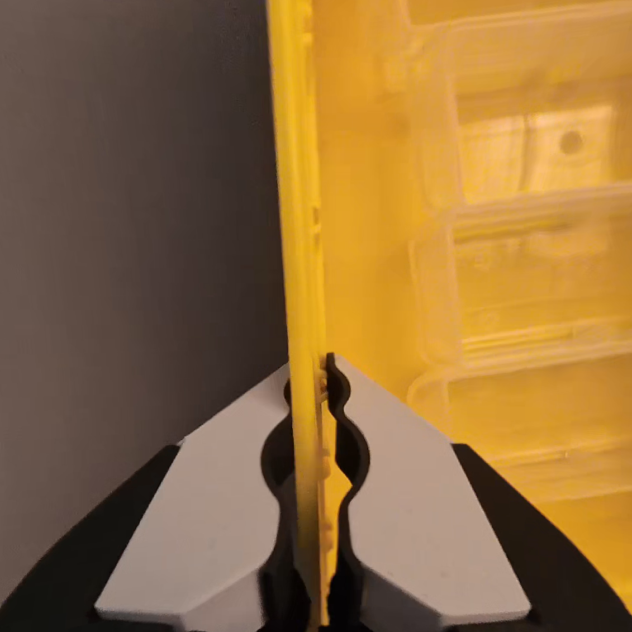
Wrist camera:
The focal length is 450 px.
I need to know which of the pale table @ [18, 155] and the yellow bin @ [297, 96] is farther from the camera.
the pale table
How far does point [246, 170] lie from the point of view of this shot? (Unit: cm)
about 20.5 cm
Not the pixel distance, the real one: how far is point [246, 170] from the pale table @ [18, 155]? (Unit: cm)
about 9.2 cm
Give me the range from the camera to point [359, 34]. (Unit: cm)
about 19.8 cm
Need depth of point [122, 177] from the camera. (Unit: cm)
about 20.3 cm
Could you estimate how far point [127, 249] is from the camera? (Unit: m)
about 0.202 m
